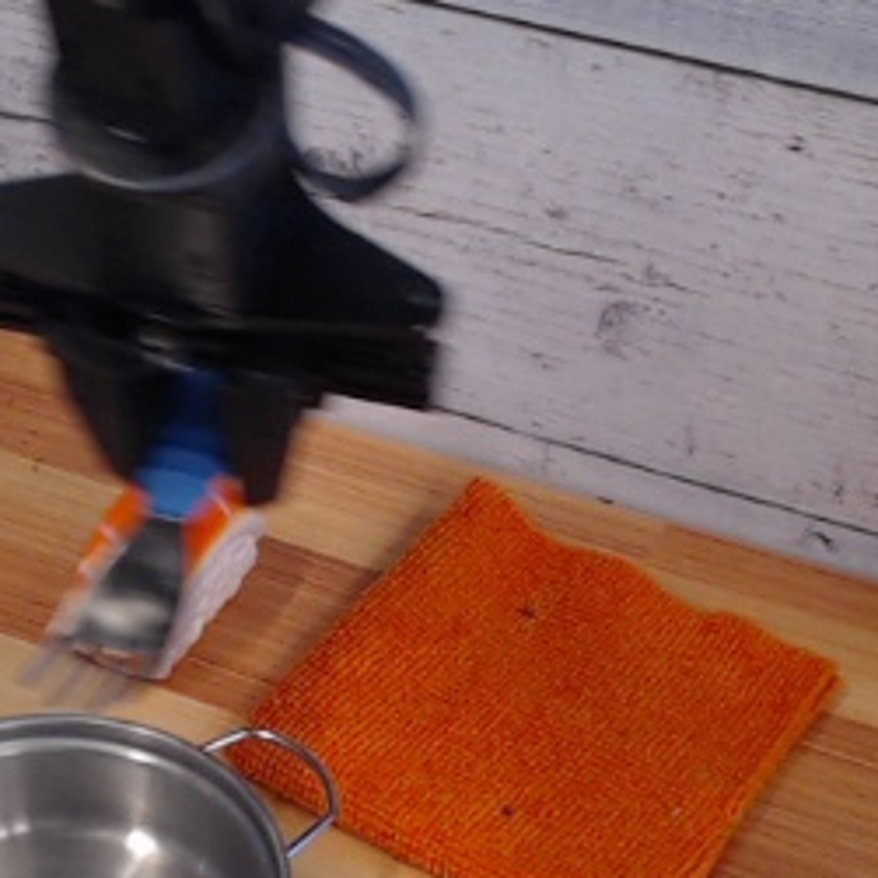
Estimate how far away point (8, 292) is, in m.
0.429
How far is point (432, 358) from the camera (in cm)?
41.8
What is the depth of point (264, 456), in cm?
44.0
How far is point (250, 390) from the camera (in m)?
0.418
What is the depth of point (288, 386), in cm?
41.4
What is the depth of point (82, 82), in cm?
35.9
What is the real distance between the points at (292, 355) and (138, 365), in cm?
4.5
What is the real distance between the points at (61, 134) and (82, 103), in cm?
0.7
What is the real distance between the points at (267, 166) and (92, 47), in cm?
5.9
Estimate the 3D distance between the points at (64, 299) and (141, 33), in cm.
9.0
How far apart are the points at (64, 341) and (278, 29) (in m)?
0.093
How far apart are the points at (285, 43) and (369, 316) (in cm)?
6.3
